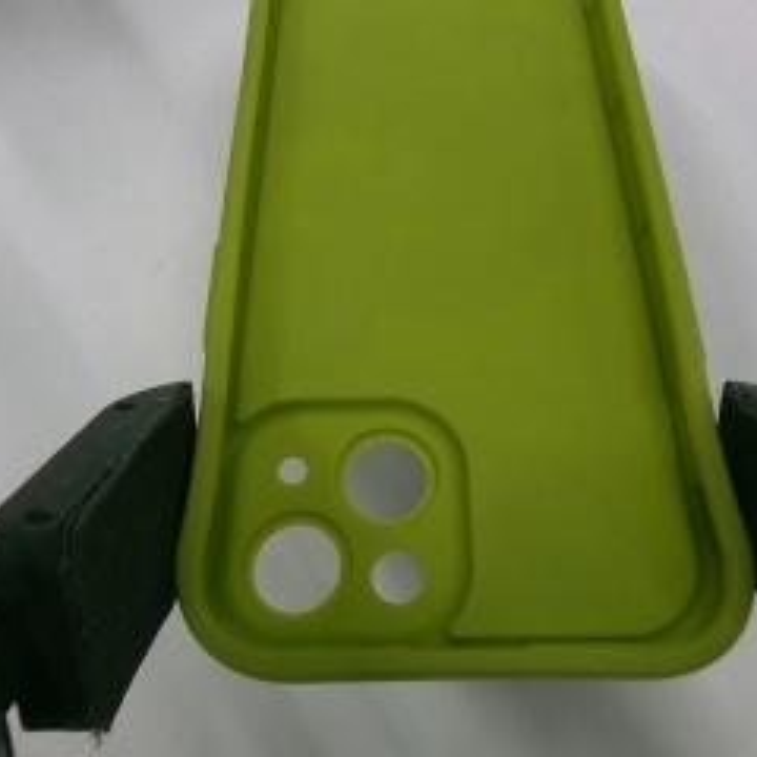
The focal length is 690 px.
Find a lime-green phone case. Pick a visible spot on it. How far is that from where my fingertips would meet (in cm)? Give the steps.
Where the fingertips would meet: at (449, 417), depth ≈ 11.2 cm
Lime-green phone case: at (449, 310), depth ≈ 9.9 cm
Ahead = object depth - fingertip depth = 9.9 - 11.2 = -1.3 cm
Right of the fingertips ≈ -0.1 cm
Down from the fingertips ≈ -1.6 cm
Straight-line distance = √(ahead² + right² + down²) = √((-1.3)² + (-0.1)² + (-1.6)²) = 2.1 cm
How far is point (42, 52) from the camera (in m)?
0.200
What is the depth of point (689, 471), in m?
0.089
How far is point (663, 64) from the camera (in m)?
0.198
